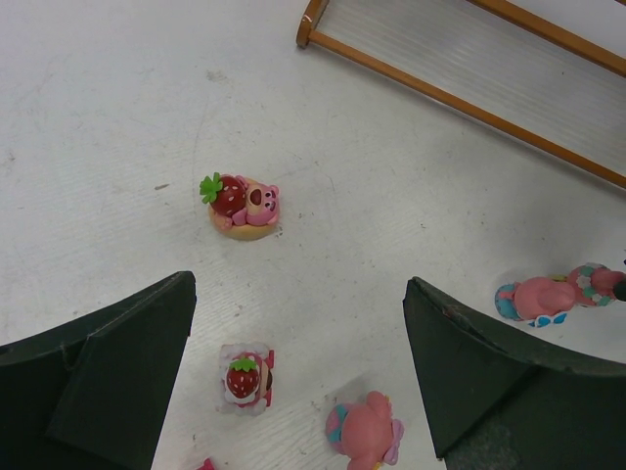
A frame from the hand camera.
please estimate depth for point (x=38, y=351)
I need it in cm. ~7.2 centimetres.
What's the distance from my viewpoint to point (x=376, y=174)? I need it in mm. ~389 millimetres.
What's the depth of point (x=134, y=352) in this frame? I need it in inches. ~3.9 inches.
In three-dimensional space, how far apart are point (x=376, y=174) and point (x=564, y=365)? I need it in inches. ~13.2 inches.
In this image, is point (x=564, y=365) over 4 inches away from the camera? No.
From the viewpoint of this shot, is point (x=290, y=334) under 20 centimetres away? No.
